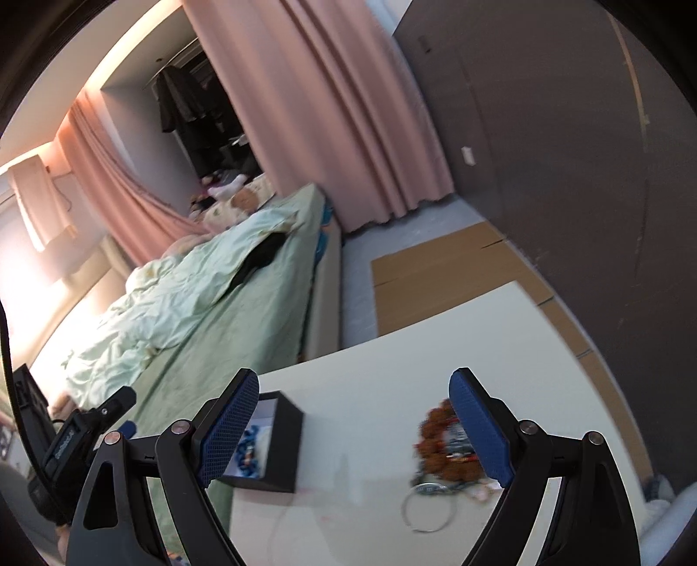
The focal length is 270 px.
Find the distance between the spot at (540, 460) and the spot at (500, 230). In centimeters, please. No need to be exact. approx. 131 centimetres
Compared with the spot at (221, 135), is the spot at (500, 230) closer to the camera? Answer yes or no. yes
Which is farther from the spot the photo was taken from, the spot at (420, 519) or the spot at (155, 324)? the spot at (155, 324)
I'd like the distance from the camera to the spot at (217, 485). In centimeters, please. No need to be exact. approx. 28 centimetres
